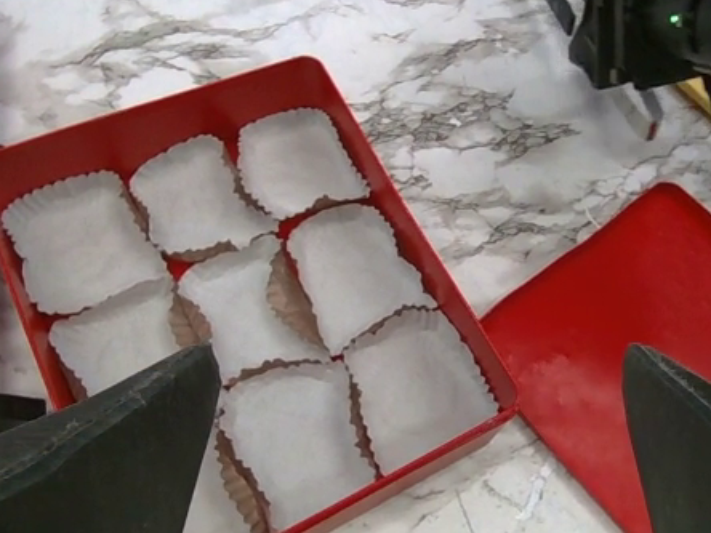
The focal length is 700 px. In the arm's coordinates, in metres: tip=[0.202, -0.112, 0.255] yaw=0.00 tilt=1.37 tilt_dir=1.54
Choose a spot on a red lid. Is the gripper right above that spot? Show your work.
Red lid: at (663, 287)
Where the gripper would land: (361, 527)
Gap right in the picture ≈ 0.189 m
Gap up in the picture ≈ 0.152 m
Picture right, in the arm's axes = (cos(yaw), sin(yaw)) = (cos(0.00), sin(0.00)) = (1.000, 0.000)
Picture up, in the arm's axes = (-sin(yaw), cos(yaw)) = (0.000, 1.000)
Move = gap right × picture right + gap up × picture up = 0.189 × (1.000, 0.000) + 0.152 × (0.000, 1.000) = (0.189, 0.152) m
New position = tip + move = (0.202, -0.112) + (0.189, 0.152) = (0.391, 0.040) m
Length of the move = √(0.189² + 0.152²) = 0.243 m
Lined up (within 0.02 m)? 0.243 ≥ 0.02, so no
